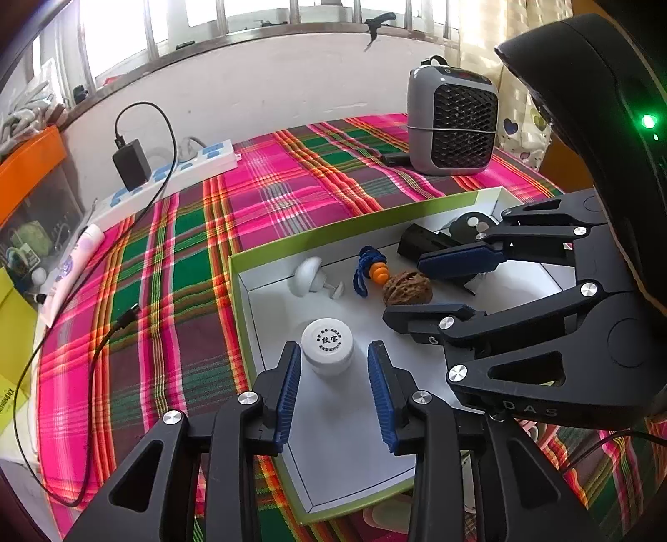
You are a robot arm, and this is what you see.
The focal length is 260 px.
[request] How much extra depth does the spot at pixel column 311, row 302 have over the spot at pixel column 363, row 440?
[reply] 5.4 centimeters
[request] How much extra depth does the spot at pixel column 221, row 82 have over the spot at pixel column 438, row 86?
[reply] 15.6 centimeters
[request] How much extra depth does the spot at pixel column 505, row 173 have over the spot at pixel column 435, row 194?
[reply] 4.7 centimeters
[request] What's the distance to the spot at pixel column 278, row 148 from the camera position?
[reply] 34.5 centimeters
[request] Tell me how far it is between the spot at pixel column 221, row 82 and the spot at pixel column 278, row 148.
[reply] 21.1 centimeters
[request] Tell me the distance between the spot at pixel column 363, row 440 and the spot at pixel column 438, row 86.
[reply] 29.0 centimeters
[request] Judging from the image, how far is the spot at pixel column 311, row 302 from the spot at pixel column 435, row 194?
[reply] 17.7 centimeters
